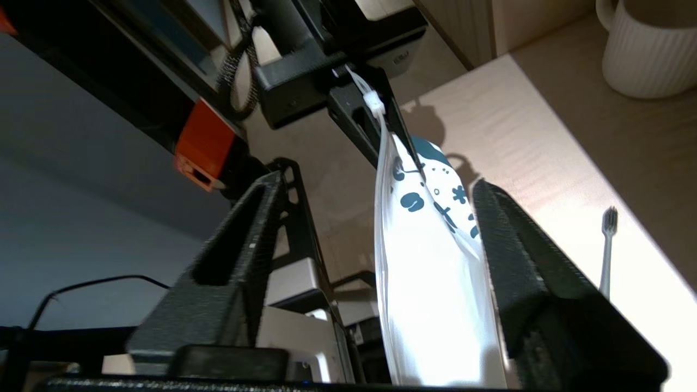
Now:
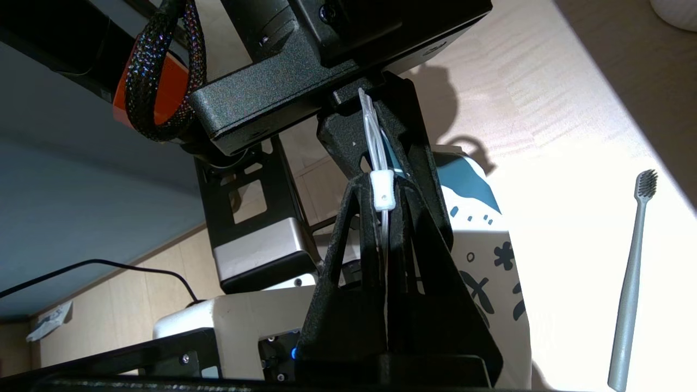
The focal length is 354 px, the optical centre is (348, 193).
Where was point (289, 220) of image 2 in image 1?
[308, 260]
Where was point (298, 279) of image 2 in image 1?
[312, 314]
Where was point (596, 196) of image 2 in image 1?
[568, 231]
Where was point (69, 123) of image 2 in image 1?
[131, 178]
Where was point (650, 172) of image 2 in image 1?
[611, 208]
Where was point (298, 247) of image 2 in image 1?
[314, 285]
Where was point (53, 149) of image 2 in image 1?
[115, 200]
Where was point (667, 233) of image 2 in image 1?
[632, 263]
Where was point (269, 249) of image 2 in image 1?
[288, 285]
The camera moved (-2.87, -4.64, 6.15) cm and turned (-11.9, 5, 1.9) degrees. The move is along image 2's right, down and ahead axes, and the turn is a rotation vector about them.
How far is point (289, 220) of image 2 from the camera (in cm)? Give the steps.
In image 1: (308, 260)
Lens distortion: small
With the camera's turn undone = (308, 260) rotated by (11.9, -5, -1.9) degrees = (278, 188)
Disparity in y = 188 - 220 = -32 px
Pixels from centre = 188 - 193 = -5 px
Depth = (focal length × move down - pixels from centre × move ahead) / disparity = (354 × (-4.64) - (-5) × 6.15) / (-32) = (-1642.56 - (-30.75)) / (-32) = -1611.81 / (-32) = 50.4 cm
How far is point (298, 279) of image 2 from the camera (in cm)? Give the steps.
In image 1: (312, 314)
Lens distortion: small
With the camera's turn undone = (312, 314) rotated by (11.9, -5, -1.9) degrees = (286, 239)
Disparity in y = 239 - 279 = -40 px
Pixels from centre = 239 - 193 = 46 px
Depth = (focal length × move down - pixels from centre × move ahead) / disparity = (354 × (-4.64) - 46 × 6.15) / (-40) = (-1642.56 - 282.9) / (-40) = -1925.46 / (-40) = 48.1 cm
